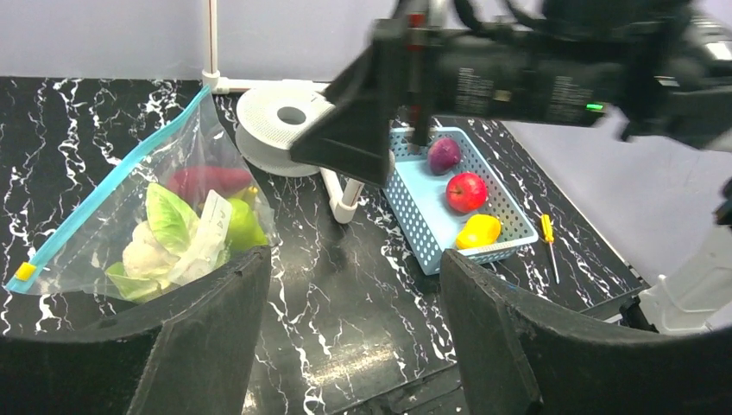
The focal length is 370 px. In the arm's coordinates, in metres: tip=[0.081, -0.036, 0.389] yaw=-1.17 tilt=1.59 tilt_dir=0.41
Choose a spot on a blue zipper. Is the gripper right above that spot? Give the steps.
Blue zipper: at (19, 285)
Spot straight below the gripper: below the picture
Offset right in the picture ≈ -0.243 m
Offset up in the picture ≈ 0.081 m
Picture right, in the arm's axes = (cos(yaw), sin(yaw)) = (cos(-1.17), sin(-1.17)) = (0.390, -0.921)
Picture up, in the arm's axes = (-sin(yaw), cos(yaw)) = (0.921, 0.390)
Move = offset right * picture right + offset up * picture up = -0.243 * (0.390, -0.921) + 0.081 * (0.921, 0.390) = (-0.020, 0.255) m
Target = tip + move = (0.081, -0.036) + (-0.020, 0.255) = (0.061, 0.219) m
Distance to move = sqrt((-0.020)^2 + 0.255^2) = 0.256 m
Lined up (within 0.02 m)? 0.256 >= 0.02, so no
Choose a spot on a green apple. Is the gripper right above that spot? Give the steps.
Green apple: at (245, 235)
Spot straight below the gripper: below the picture
Offset right in the picture ≈ -0.065 m
Offset up in the picture ≈ 0.212 m
Picture right, in the arm's axes = (cos(yaw), sin(yaw)) = (cos(-1.17), sin(-1.17)) = (0.390, -0.921)
Picture up, in the arm's axes = (-sin(yaw), cos(yaw)) = (0.921, 0.390)
Move = offset right * picture right + offset up * picture up = -0.065 * (0.390, -0.921) + 0.212 * (0.921, 0.390) = (0.170, 0.143) m
Target = tip + move = (0.081, -0.036) + (0.170, 0.143) = (0.251, 0.107) m
Distance to move = sqrt(0.170^2 + 0.143^2) = 0.222 m
Lined up (within 0.02 m)? 0.222 >= 0.02, so no
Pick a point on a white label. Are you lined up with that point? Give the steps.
White label: at (197, 264)
Spot straight below the gripper: below the picture
Offset right in the picture ≈ -0.105 m
Offset up in the picture ≈ 0.138 m
Picture right, in the arm's axes = (cos(yaw), sin(yaw)) = (cos(-1.17), sin(-1.17)) = (0.390, -0.921)
Picture up, in the arm's axes = (-sin(yaw), cos(yaw)) = (0.921, 0.390)
Move = offset right * picture right + offset up * picture up = -0.105 * (0.390, -0.921) + 0.138 * (0.921, 0.390) = (0.086, 0.151) m
Target = tip + move = (0.081, -0.036) + (0.086, 0.151) = (0.167, 0.115) m
Distance to move = sqrt(0.086^2 + 0.151^2) = 0.174 m
Lined up (within 0.02 m)? 0.174 >= 0.02, so no
